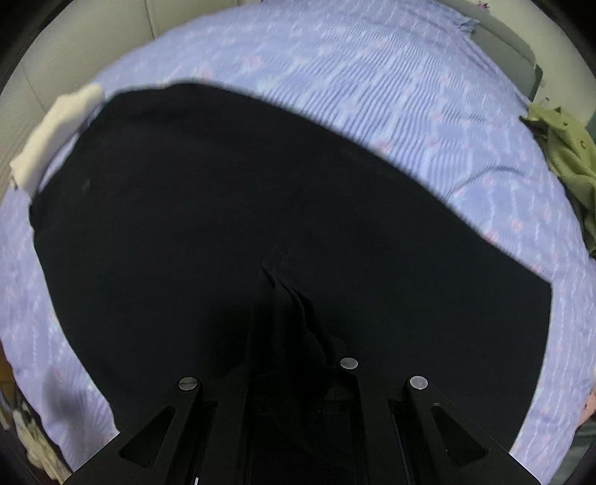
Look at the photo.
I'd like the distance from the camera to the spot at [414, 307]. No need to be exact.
12cm

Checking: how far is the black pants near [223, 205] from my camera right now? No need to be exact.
13cm

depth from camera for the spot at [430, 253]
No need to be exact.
13cm

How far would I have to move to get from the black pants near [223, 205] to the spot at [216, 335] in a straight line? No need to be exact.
7cm

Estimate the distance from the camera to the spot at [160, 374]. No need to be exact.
9cm

